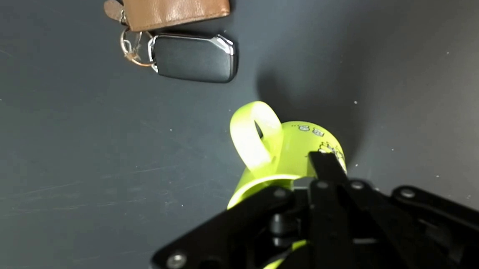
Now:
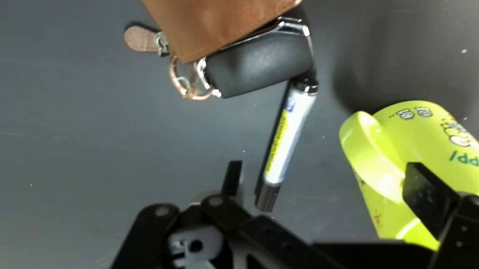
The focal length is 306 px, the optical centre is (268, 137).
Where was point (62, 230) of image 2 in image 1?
[6, 151]
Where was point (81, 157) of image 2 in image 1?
[43, 89]
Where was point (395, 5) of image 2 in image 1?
[303, 46]
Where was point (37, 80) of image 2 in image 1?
[34, 17]
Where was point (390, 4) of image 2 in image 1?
[300, 44]
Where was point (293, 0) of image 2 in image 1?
[222, 12]
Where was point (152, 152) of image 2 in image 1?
[98, 105]
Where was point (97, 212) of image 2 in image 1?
[39, 144]
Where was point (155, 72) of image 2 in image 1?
[118, 39]
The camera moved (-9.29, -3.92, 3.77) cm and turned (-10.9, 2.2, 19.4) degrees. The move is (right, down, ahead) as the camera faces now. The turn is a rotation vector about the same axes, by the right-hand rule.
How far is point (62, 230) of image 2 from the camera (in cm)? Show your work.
In image 1: (6, 151)
Lens distortion: small
Corrected for the turn = (6, 151) rotated by (10.9, -2.2, -19.4) degrees = (0, 183)
Shift in x = 0 - 62 = -62 px
Pixels from centre = 0 - 268 = -268 px
Depth = (focal length * move right - pixels from centre * move ahead) / shift = (306 * (-9.29) - (-268) * 3.77) / (-62) = (-2842.74 - (-1010.36)) / (-62) = -1832.38 / (-62) = 29.6 cm
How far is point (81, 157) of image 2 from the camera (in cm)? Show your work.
In image 1: (43, 89)
Lens distortion: small
Corrected for the turn = (43, 89) rotated by (10.9, -2.2, -19.4) degrees = (5, 112)
Shift in x = 5 - 81 = -76 px
Pixels from centre = 5 - 268 = -263 px
Depth = (focal length * move right - pixels from centre * move ahead) / shift = (306 * (-9.29) - (-263) * 3.77) / (-76) = (-2842.74 - (-991.51)) / (-76) = -1851.23 / (-76) = 24.4 cm
